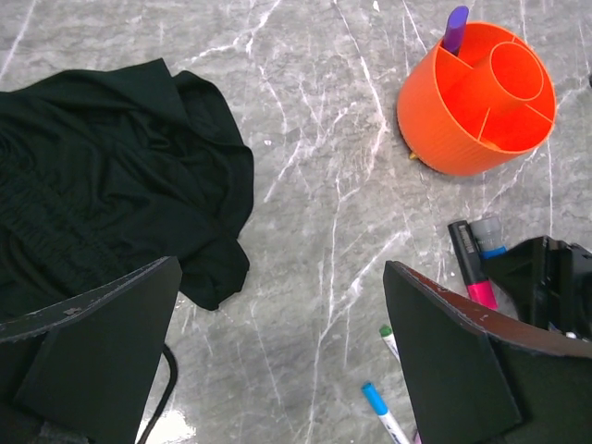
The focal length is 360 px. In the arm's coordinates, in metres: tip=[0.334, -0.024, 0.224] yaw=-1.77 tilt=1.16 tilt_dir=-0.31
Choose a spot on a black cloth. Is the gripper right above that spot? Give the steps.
Black cloth: pixel (126, 164)
Going straight down, the gripper lands at: (234, 297)
Gap right in the picture ≈ -0.102 m
Gap up in the picture ≈ 0.105 m
Picture right, in the arm's axes = (cos(yaw), sin(yaw)) = (cos(-1.77), sin(-1.77)) = (-0.198, -0.980)
Picture up, in the arm's axes = (-sin(yaw), cos(yaw)) = (0.980, -0.198)
Move = gap right × picture right + gap up × picture up = -0.102 × (-0.198, -0.980) + 0.105 × (0.980, -0.198) = (0.123, 0.079) m
New position = tip + move = (0.334, -0.024) + (0.123, 0.079) = (0.457, 0.055) m
Length of the move = √(0.123² + 0.079²) = 0.146 m
Lined up (within 0.02 m)? 0.146 ≥ 0.02, so no
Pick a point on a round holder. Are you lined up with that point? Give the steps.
Round holder: pixel (477, 108)
Going straight down, the gripper lands at: (234, 297)
Gap right in the picture ≈ 0.221 m
Gap up in the picture ≈ 0.184 m
Picture right, in the arm's axes = (cos(yaw), sin(yaw)) = (cos(-1.77), sin(-1.77)) = (-0.198, -0.980)
Picture up, in the arm's axes = (-sin(yaw), cos(yaw)) = (0.980, -0.198)
Move = gap right × picture right + gap up × picture up = 0.221 × (-0.198, -0.980) + 0.184 × (0.980, -0.198) = (0.137, -0.253) m
New position = tip + move = (0.334, -0.024) + (0.137, -0.253) = (0.471, -0.277) m
Length of the move = √(0.137² + (-0.253)²) = 0.288 m
Lined up (within 0.02 m)? 0.288 ≥ 0.02, so no
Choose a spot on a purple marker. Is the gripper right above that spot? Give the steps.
Purple marker: pixel (457, 18)
Going straight down, the gripper lands at: (234, 297)
Gap right in the picture ≈ 0.177 m
Gap up in the picture ≈ 0.249 m
Picture right, in the arm's axes = (cos(yaw), sin(yaw)) = (cos(-1.77), sin(-1.77)) = (-0.198, -0.980)
Picture up, in the arm's axes = (-sin(yaw), cos(yaw)) = (0.980, -0.198)
Move = gap right × picture right + gap up × picture up = 0.177 × (-0.198, -0.980) + 0.249 × (0.980, -0.198) = (0.209, -0.223) m
New position = tip + move = (0.334, -0.024) + (0.209, -0.223) = (0.543, -0.247) m
Length of the move = √(0.209² + (-0.223)²) = 0.306 m
Lined up (within 0.02 m)? 0.306 ≥ 0.02, so no
